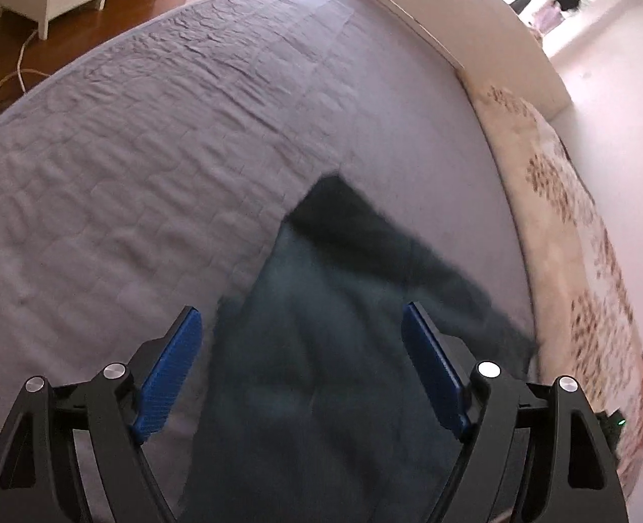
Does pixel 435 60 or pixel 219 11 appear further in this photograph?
pixel 435 60

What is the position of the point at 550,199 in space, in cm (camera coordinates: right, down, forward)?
(80.1, -19.0, 83.8)

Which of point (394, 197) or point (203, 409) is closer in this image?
point (203, 409)

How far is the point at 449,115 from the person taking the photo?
2.875 feet

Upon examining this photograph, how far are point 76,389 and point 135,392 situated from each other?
0.02 metres

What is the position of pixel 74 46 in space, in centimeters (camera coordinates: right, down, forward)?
(-94.1, -79.9, 66.3)

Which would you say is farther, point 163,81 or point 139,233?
point 163,81

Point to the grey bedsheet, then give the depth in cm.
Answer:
(129, 161), 22.3 cm

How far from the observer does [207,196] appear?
258mm

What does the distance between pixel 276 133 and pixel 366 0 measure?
1.44m

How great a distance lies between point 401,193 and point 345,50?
421 mm

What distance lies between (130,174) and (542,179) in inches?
47.79

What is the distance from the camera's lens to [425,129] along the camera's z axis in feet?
2.15

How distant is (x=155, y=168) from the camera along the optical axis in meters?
0.24

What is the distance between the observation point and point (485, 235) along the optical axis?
618 mm

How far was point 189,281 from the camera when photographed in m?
0.22

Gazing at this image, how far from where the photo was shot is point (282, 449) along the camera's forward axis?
0.20 metres

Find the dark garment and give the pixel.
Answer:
(331, 338)

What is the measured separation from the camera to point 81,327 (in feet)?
0.53
